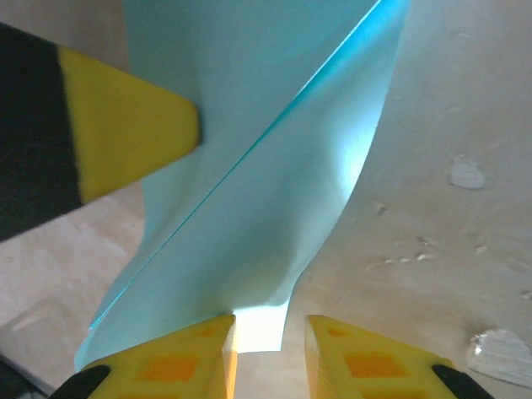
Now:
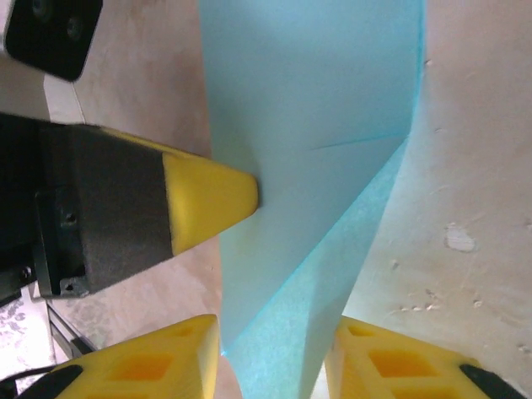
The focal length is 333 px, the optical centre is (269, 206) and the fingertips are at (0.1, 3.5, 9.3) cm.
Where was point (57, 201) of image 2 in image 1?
out of view
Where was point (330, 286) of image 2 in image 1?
[294, 238]
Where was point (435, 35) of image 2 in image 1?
out of view
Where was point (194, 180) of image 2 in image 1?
[108, 97]
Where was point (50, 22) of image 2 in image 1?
out of view
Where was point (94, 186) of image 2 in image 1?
out of view
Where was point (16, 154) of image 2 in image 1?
out of view
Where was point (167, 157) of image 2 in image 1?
[65, 53]
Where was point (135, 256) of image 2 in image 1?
[21, 206]
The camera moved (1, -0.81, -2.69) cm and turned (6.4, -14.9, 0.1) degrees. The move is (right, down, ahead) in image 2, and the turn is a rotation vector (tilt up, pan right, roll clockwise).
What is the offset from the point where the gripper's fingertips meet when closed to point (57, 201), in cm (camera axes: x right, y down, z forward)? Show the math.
In image 1: out of view, so can't triangulate
Depth by eye ~ 11.4 cm
Right of the camera = (x - centre x) * depth / focal length = (57 - 269) * 11.4 / 333 = -7.3 cm
Down from the camera = (y - centre y) * depth / focal length = (201 - 206) * 11.4 / 333 = -0.2 cm
Offset = (right, down, depth) - fingertips = (-7.3, -0.2, 11.4) - (0.1, 3.5, 9.3) = (-7.4, -3.7, 2.1) cm
Is that point where the fingertips would close? no
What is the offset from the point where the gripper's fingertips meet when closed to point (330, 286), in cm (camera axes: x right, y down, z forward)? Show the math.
In image 1: (294, 238)
Lens distortion: small
With the camera's turn undone = (294, 238) rotated by (-6.4, 14.9, -0.1) degrees = (386, 279)
Parallax in x = 386 - 330 = 56 px
Pixels from centre = 386 - 269 = 117 px
Depth = (focal length * move right - pixels from centre * move ahead) / parallax = (333 * 1 - 117 * (-2.69)) / 56 = (333 - (-314.73)) / 56 = 647.73 / 56 = 11.6 cm
Right of the camera = (x - centre x) * depth / focal length = (330 - 269) * 11.6 / 333 = 2.1 cm
Down from the camera = (y - centre y) * depth / focal length = (286 - 206) * 11.6 / 333 = 2.8 cm
Offset = (right, down, depth) - fingertips = (2.1, 2.8, 11.6) - (0.1, 3.5, 9.3) = (2.0, -0.7, 2.3) cm
Is that point where the fingertips would close? no
